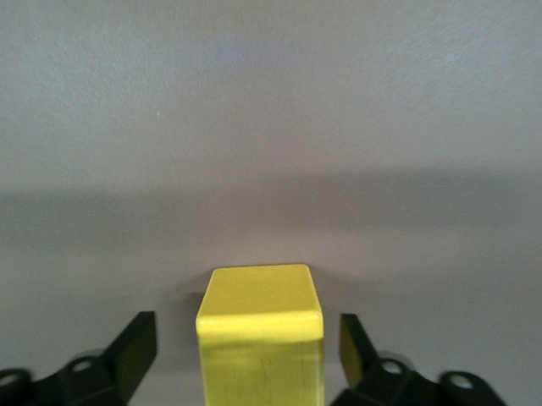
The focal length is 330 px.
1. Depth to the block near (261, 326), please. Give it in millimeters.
131
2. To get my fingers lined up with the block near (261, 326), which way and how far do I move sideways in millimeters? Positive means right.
+6
